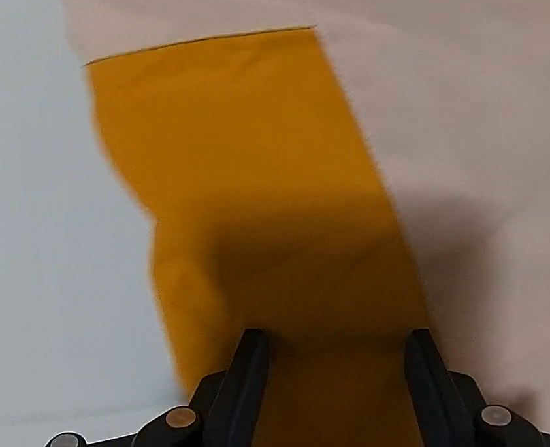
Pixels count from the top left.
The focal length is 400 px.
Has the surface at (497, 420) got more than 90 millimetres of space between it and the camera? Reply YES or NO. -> NO
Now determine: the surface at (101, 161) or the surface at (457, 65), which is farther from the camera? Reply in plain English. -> The more distant is the surface at (101, 161).
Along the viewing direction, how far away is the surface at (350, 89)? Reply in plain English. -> Roughly 129 millimetres from the viewpoint.
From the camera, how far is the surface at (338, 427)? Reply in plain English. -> About 109 millimetres from the camera.
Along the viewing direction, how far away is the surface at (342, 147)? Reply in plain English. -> The camera is 123 millimetres from the surface at (342, 147).
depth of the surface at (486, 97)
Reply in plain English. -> Depth: 125 millimetres.
